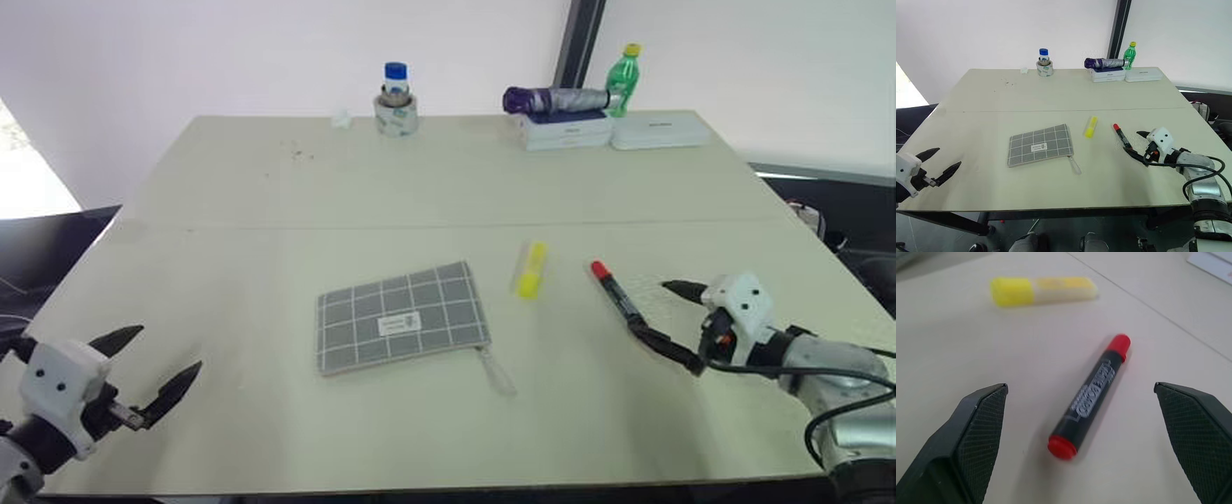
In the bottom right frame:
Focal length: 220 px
Q: The spot at (954, 491) vs the red marker at (1089, 396): is the first one nearer the camera? True or false?
A: true
Q: Estimate how far from the lens the spot at (1127, 360) is. In mm, please. No need to be exact.
A: ~196 mm
Q: Judging by depth only, is the spot at (1085, 404) nearer to the viewer than the spot at (1193, 486)? True or false?
A: false
Q: Is the spot at (1078, 455) at less than 80 mm from the camera? True or false?
A: false
Q: The spot at (1010, 300) or the spot at (1081, 428): which one is nearer the camera?
A: the spot at (1081, 428)
Q: If I drew a straight line from the red marker at (1089, 396) to the spot at (1081, 428), how long would it be (mm)? No need to be exact.
A: ~24 mm
Q: Please estimate how far the spot at (1127, 360) lies from the spot at (954, 491). In mm, please. No need to be exact.
A: ~169 mm
